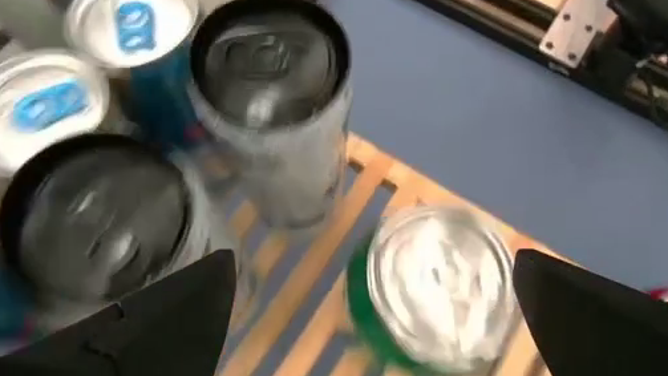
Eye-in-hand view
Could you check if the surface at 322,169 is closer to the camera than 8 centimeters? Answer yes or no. No.
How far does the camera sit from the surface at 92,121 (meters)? Looks like 0.152 meters.
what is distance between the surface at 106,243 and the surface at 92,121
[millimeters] I get 58 millimeters.
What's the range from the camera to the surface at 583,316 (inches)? I'd say 3.1 inches.
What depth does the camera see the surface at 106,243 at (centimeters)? Looks like 11.6 centimeters.
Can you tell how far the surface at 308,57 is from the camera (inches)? It's 5.5 inches away.
